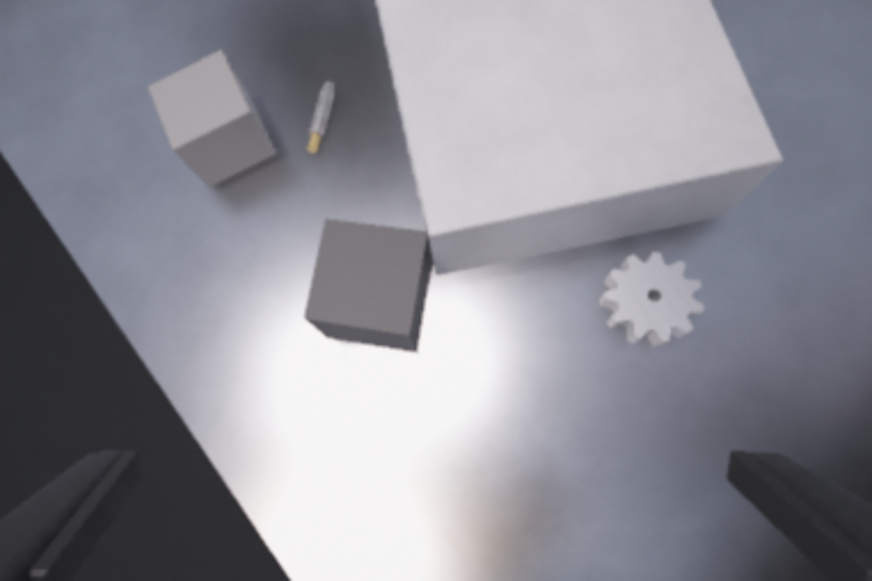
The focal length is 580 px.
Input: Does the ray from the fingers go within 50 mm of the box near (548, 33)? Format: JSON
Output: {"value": false}
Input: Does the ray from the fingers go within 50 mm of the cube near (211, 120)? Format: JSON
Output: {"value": false}
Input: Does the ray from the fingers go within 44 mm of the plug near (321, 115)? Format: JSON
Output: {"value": false}
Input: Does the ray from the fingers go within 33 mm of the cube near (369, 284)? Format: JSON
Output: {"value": true}
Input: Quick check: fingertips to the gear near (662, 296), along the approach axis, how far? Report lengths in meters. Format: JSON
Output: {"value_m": 0.186}
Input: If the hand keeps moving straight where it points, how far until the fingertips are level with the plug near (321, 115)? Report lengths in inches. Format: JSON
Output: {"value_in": 10.8}
